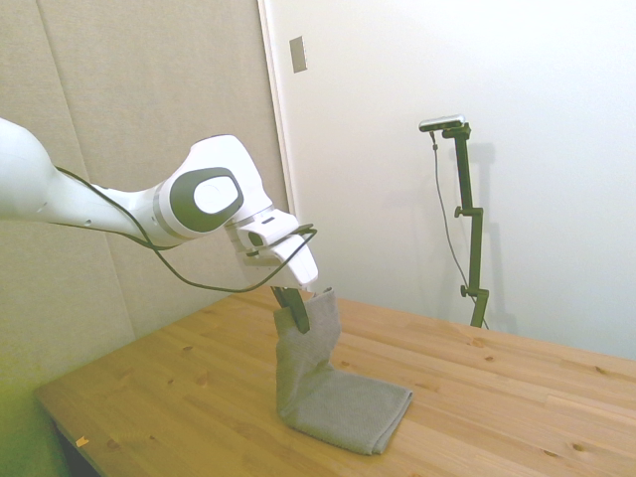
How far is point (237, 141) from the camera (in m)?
0.59
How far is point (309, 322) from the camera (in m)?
0.68
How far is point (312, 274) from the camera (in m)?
0.57
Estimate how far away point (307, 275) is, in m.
0.57
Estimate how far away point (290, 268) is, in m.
0.56
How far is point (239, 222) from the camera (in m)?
0.59
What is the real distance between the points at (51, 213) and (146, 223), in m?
0.12
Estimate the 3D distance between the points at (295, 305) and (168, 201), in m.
0.27
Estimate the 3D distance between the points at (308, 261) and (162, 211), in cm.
21.2
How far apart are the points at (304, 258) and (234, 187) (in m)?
0.14
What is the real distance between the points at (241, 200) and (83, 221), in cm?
20.9
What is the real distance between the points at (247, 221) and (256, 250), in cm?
5.3
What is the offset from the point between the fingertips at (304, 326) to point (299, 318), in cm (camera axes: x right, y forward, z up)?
-0.8, -1.7, 1.7
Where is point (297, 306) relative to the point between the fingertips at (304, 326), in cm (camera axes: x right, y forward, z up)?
-1.1, -2.3, 3.8
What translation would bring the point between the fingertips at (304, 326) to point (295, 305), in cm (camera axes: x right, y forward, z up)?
-1.4, -2.6, 4.0
